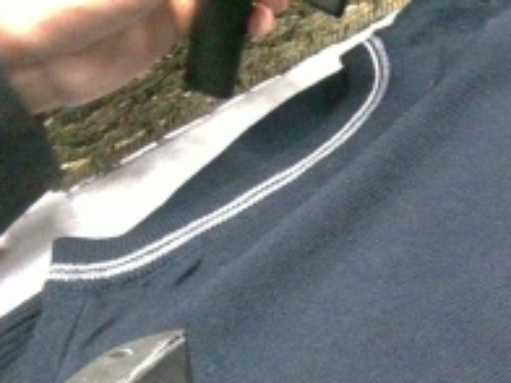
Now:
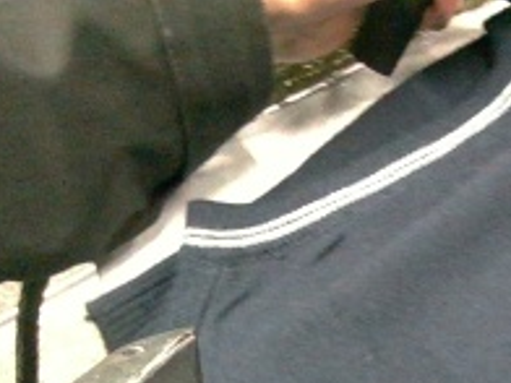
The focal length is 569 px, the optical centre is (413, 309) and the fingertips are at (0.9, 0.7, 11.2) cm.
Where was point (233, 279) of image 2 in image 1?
[98, 309]
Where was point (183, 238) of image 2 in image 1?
[48, 274]
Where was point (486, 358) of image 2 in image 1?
[314, 358]
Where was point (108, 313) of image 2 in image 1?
out of view
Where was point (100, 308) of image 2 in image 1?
out of view
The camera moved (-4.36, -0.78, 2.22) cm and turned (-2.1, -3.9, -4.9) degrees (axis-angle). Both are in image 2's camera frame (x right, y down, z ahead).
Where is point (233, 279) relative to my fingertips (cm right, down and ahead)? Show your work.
In image 1: (98, 309)
Lens distortion: small
Corrected for the turn = (98, 309) rotated by (2.1, 3.9, 4.9) degrees = (148, 264)
Disparity in x = 148 - 233 = -85 px
Pixels from centre = 148 - 413 = -265 px
Depth = (focal length * move right - pixels from centre * move ahead) / disparity = (569 * (-4.36) - (-265) * 2.22) / (-85) = (-2480.84 - (-588.3)) / (-85) = -1892.54 / (-85) = 22.3 cm
Right of the camera = (x - centre x) * depth / focal length = (233 - 413) * 22.3 / 569 = -7.1 cm
Down from the camera = (y - centre y) * depth / focal length = (279 - 309) * 22.3 / 569 = -1.2 cm
Offset = (right, down, depth) - fingertips = (-7.1, -1.2, 22.3) - (0.9, 0.7, 11.2) = (-8.0, -1.9, 11.1) cm
Between the fingers? no
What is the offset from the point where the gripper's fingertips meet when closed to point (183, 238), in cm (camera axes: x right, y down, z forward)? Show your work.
In image 1: (48, 274)
Lens distortion: small
Corrected for the turn = (48, 274) rotated by (2.1, 3.9, 4.9) degrees = (104, 226)
Disparity in x = 104 - 183 = -79 px
Pixels from centre = 104 - 413 = -309 px
Depth = (focal length * move right - pixels from centre * move ahead) / disparity = (569 * (-4.36) - (-309) * 2.22) / (-79) = (-2480.84 - (-685.98)) / (-79) = -1794.86 / (-79) = 22.7 cm
Right of the camera = (x - centre x) * depth / focal length = (183 - 413) * 22.7 / 569 = -9.2 cm
Down from the camera = (y - centre y) * depth / focal length = (238 - 309) * 22.7 / 569 = -2.8 cm
Offset = (right, down, depth) - fingertips = (-9.2, -2.8, 22.7) - (0.9, 0.7, 11.2) = (-10.1, -3.5, 11.5) cm
Between the fingers? no
